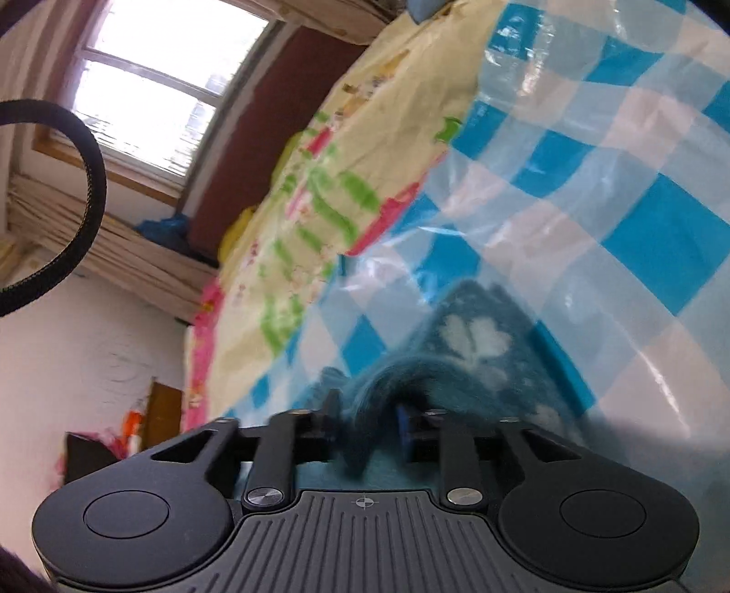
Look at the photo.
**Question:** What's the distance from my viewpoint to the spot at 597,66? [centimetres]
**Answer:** 15.8 centimetres.

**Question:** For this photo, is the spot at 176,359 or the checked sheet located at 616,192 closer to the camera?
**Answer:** The checked sheet located at 616,192.

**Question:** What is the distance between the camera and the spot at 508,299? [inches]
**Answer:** 7.1 inches.

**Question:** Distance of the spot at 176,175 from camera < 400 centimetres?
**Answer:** Yes.

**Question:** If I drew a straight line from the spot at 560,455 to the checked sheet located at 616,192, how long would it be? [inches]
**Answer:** 5.6 inches.

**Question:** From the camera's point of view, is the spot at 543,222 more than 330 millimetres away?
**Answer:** No.

